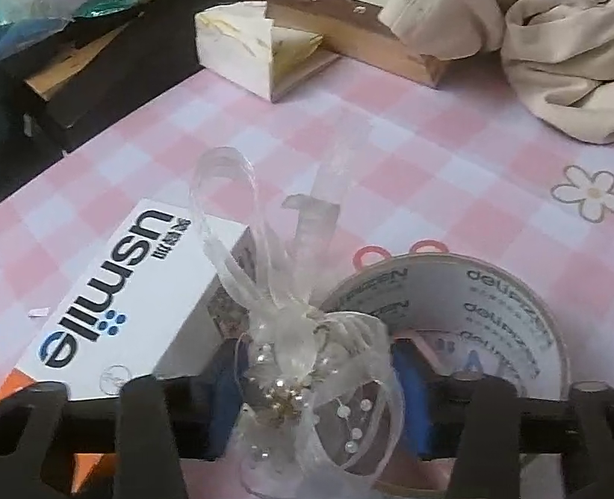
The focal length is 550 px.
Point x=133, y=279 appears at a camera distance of 19.6 cm.
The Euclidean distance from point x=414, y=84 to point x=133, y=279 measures 20.4 cm.
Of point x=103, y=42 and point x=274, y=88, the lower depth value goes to point x=274, y=88.
